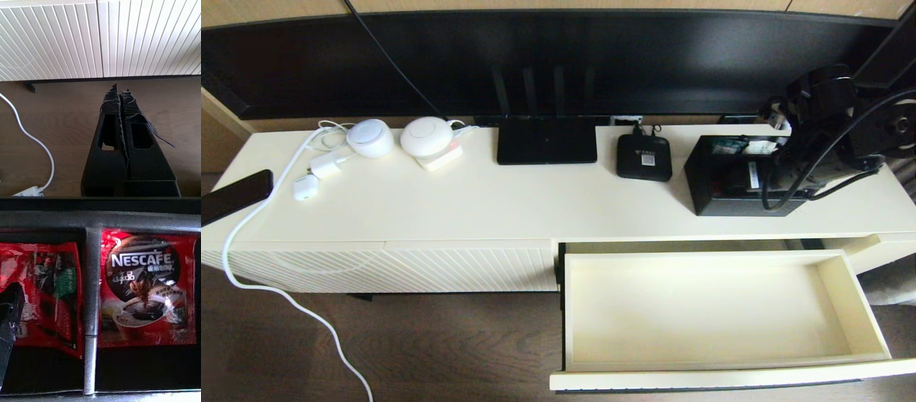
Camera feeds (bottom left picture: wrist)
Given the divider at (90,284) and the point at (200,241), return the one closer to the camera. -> divider at (90,284)
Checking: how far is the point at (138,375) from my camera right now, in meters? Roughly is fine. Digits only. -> 0.13
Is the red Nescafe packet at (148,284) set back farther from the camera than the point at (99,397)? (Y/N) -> Y
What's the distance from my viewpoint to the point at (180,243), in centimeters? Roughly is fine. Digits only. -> 14
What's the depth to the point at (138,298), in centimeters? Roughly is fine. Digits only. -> 15
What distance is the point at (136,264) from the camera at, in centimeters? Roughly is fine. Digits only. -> 14
